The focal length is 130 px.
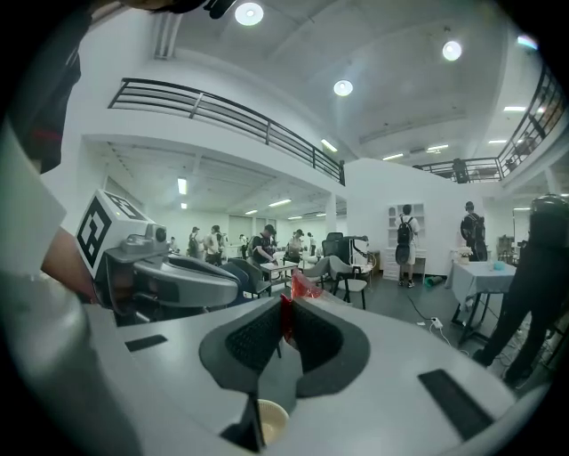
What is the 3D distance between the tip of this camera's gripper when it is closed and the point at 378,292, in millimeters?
3110

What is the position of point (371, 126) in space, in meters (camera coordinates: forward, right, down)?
(4.830, 4.064, -4.936)

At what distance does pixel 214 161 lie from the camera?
8.436 ft

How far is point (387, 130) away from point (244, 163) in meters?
7.334

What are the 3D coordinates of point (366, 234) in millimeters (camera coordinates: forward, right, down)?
(3946, 2597, 171)

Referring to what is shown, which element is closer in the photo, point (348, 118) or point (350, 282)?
point (350, 282)

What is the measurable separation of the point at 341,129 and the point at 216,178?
230.22 inches

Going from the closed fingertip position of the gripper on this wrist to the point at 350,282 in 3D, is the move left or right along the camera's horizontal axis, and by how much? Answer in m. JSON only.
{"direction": "right", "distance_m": 0.931}

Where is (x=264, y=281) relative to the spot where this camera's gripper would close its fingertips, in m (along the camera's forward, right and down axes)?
(1.788, -0.312, 0.723)

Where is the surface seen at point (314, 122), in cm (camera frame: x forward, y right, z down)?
(438.7, 110.3, -418.4)

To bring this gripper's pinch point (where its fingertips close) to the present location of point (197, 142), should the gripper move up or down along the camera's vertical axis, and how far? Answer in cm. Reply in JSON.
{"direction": "up", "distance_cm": 142.4}

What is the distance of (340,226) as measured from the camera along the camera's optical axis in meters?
6.731

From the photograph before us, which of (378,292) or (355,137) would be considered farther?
(355,137)

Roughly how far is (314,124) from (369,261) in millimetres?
5225

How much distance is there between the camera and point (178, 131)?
144.2 cm

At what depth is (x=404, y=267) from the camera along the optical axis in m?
2.576

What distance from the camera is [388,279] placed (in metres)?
2.961

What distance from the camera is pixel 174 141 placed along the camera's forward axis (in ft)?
4.798

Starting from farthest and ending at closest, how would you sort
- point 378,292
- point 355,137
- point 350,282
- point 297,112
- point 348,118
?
point 355,137 → point 348,118 → point 297,112 → point 378,292 → point 350,282

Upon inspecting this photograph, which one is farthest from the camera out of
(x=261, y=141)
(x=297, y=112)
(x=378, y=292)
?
(x=297, y=112)

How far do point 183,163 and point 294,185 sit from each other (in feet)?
10.109

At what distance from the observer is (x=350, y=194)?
4.471 metres

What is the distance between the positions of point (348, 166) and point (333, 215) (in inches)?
86.40

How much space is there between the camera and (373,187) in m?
3.785

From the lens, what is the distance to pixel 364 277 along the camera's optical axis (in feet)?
9.503

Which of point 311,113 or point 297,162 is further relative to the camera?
point 311,113

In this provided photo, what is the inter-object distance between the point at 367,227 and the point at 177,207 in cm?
745.1
